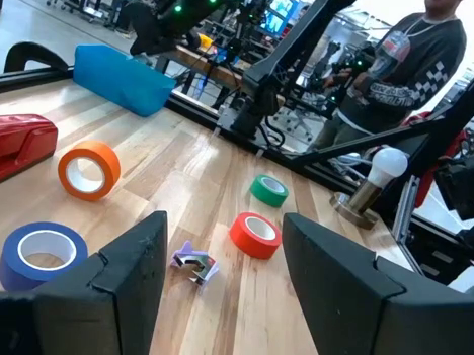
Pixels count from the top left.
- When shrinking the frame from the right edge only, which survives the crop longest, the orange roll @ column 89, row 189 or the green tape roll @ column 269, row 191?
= the orange roll
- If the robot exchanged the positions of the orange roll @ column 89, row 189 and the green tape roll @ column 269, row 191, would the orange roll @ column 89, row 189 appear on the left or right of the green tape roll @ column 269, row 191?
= right
